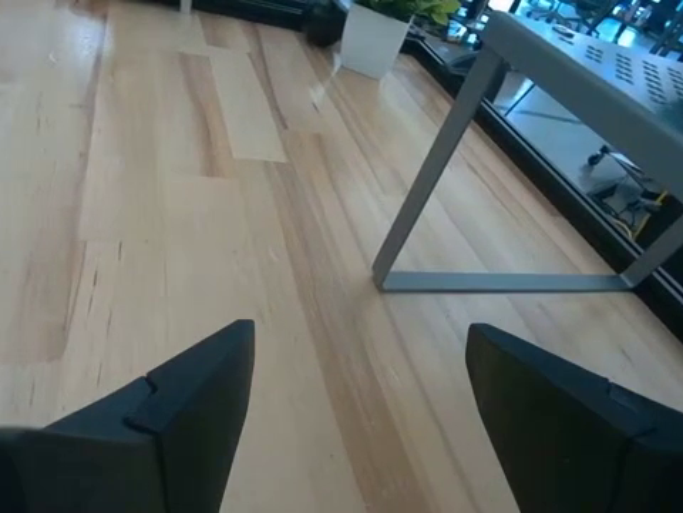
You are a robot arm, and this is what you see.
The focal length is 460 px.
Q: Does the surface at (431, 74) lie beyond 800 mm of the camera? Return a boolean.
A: false
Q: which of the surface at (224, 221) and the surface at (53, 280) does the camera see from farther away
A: the surface at (224, 221)
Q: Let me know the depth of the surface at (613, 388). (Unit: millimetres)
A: 75 mm
